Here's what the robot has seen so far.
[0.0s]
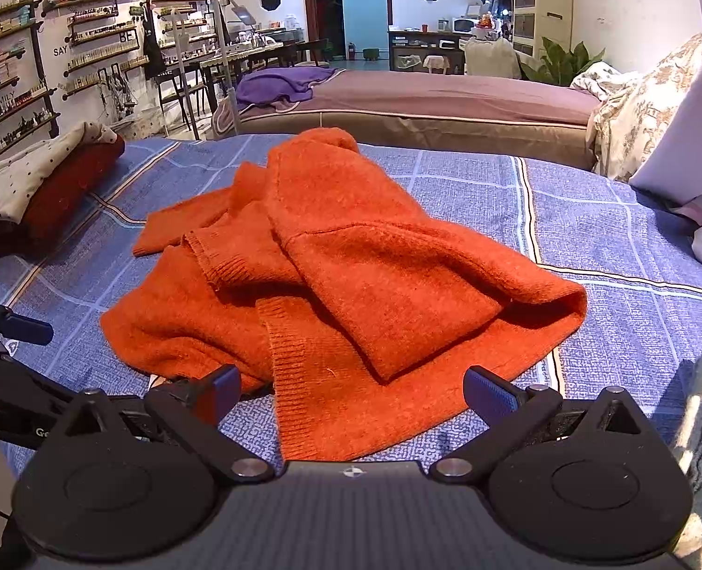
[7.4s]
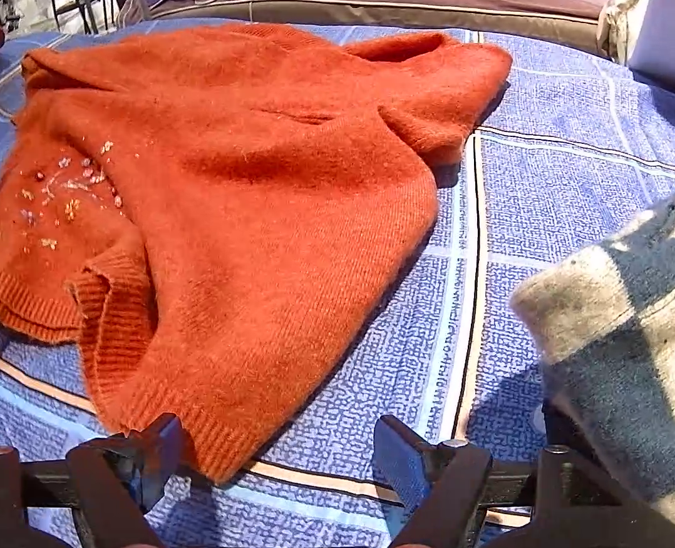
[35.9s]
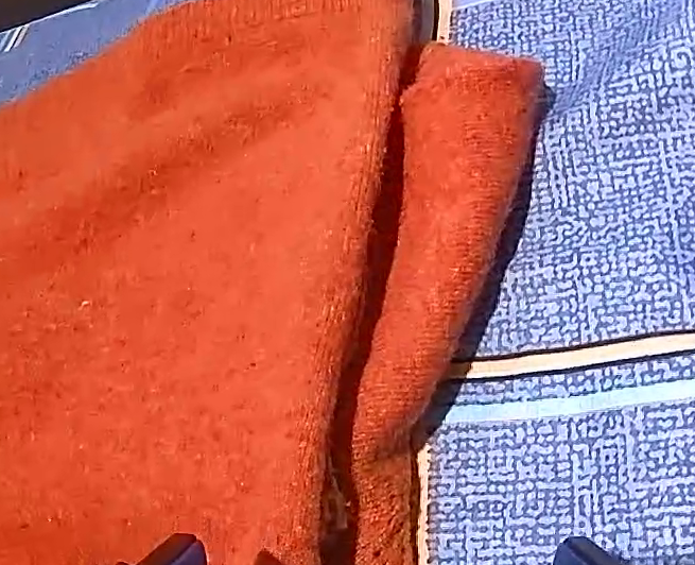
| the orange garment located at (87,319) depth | 26 centimeters. |
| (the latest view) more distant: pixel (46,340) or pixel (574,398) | Pixel (46,340). |
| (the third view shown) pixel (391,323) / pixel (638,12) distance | 14 centimeters. |
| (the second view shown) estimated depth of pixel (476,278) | 24 centimeters. |
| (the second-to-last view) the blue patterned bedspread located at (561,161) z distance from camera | 32 centimeters. |
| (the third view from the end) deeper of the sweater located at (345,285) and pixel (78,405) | The sweater located at (345,285). |
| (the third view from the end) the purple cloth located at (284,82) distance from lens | 95 centimeters. |
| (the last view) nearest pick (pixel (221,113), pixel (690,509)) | Pixel (690,509). |
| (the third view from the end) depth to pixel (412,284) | 25 centimeters. |
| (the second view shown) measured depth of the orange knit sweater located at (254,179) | 29 centimeters. |
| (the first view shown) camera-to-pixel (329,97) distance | 94 centimeters. |
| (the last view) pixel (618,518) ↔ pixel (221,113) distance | 19 centimeters. |
